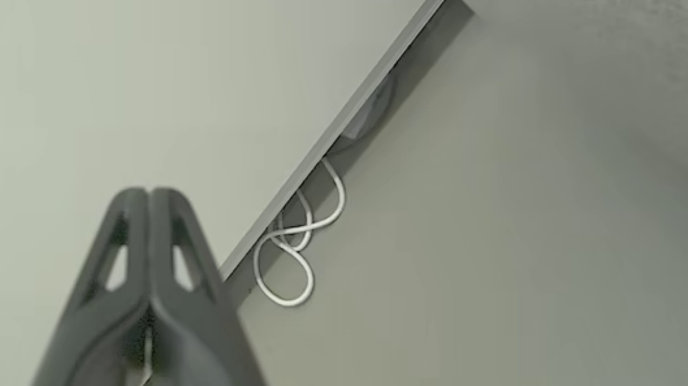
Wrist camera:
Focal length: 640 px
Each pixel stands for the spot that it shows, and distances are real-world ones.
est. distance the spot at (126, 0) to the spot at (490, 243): 46 cm
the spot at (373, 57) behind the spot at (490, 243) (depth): 12 cm
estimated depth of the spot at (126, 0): 66 cm
